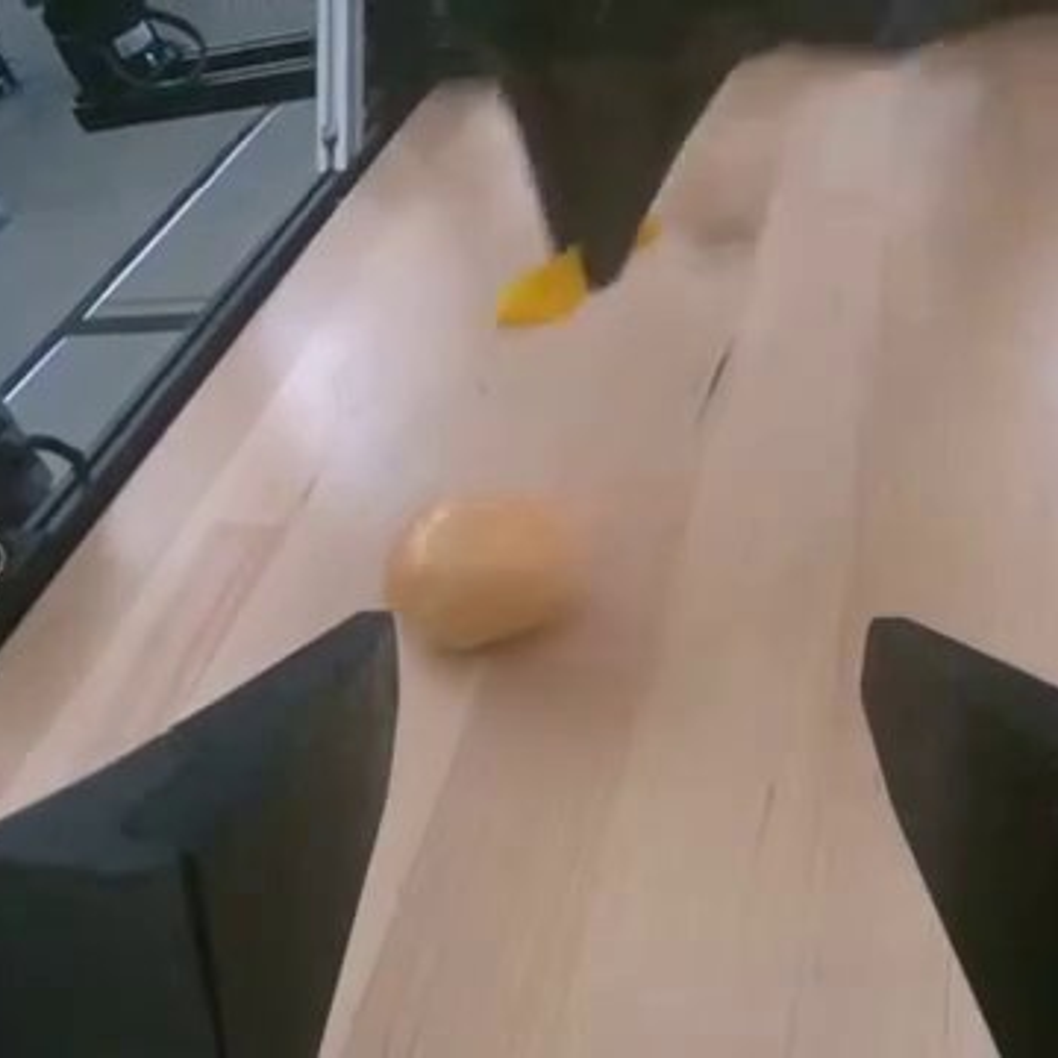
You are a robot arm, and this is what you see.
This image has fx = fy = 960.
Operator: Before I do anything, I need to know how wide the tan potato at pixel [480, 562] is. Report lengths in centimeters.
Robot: 5.7 cm.
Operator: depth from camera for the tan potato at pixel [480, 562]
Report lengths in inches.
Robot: 10.4 in.
